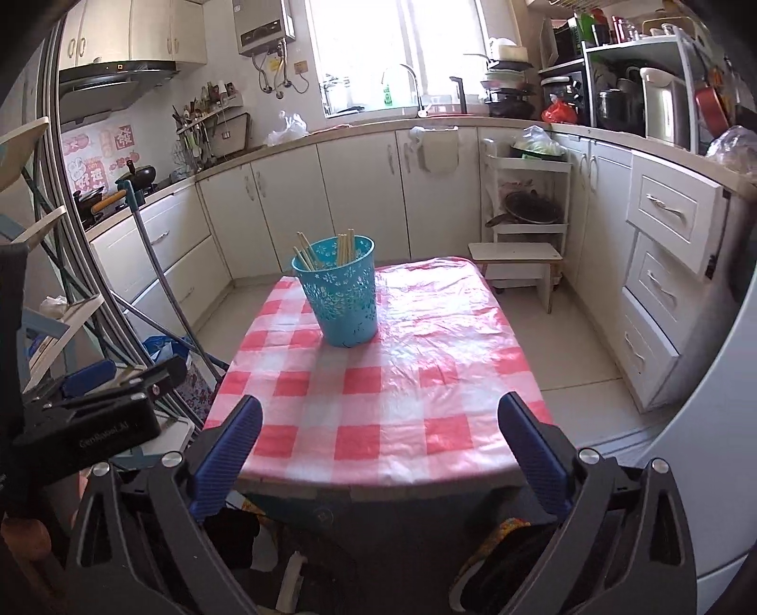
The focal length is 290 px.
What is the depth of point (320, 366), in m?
0.474
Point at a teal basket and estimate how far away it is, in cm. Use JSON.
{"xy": [340, 295], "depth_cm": 43.4}
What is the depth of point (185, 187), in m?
1.211
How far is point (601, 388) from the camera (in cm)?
76.9
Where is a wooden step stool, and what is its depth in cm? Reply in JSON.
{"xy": [485, 255], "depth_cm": 107.1}
